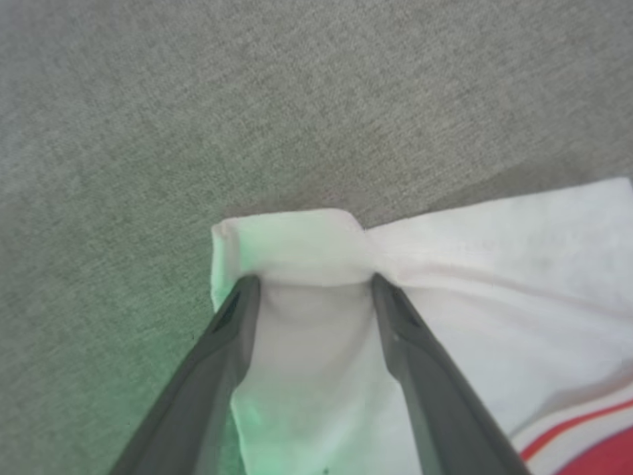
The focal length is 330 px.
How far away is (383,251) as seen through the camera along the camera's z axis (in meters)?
0.105

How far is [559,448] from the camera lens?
108 mm

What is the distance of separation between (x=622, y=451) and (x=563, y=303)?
0.059 meters

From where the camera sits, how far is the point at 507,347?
0.106 metres

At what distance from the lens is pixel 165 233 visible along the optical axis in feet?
0.375

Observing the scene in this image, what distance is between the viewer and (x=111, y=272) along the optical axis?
115 millimetres

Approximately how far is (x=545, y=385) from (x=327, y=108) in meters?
0.119

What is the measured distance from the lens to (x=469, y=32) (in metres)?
0.111

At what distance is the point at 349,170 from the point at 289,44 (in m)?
0.049

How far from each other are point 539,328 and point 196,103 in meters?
0.138

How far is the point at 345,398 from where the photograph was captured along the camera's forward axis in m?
0.103

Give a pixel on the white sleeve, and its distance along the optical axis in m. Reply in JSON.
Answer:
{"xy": [496, 264], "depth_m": 0.104}

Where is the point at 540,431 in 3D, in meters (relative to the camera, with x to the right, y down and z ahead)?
(0.076, 0.067, 0.110)

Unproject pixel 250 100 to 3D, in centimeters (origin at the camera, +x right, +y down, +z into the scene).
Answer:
(-2.3, -4.8, 11.3)

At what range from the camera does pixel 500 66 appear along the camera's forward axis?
0.111 meters
